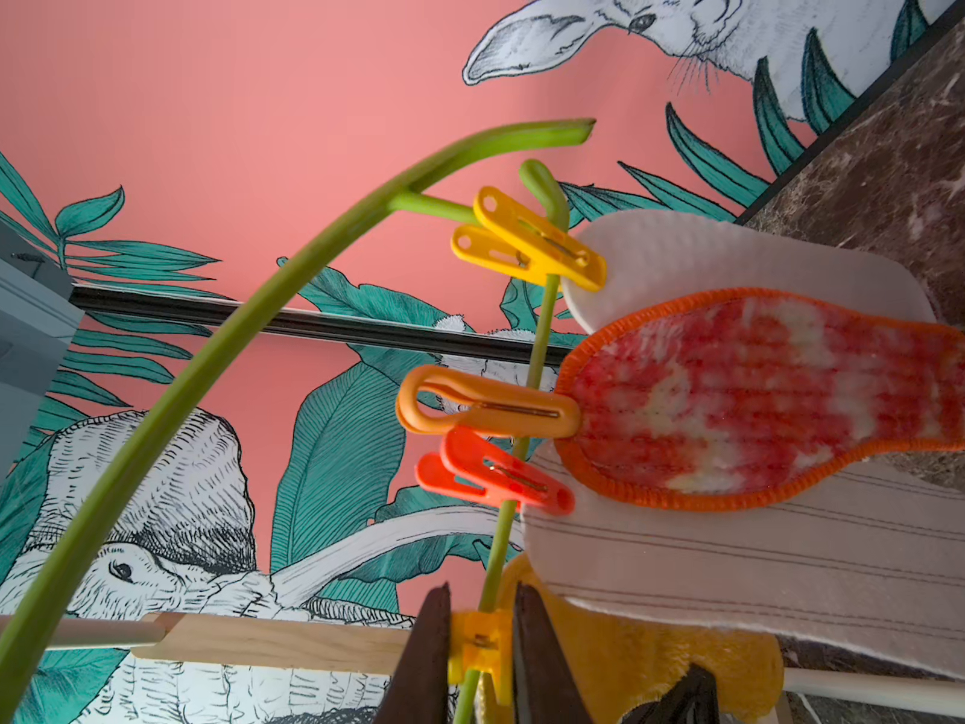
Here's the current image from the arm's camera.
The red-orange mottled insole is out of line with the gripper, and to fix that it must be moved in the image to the left.
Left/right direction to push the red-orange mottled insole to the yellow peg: left.
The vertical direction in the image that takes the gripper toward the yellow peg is down.
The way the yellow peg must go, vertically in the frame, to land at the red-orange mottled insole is up.
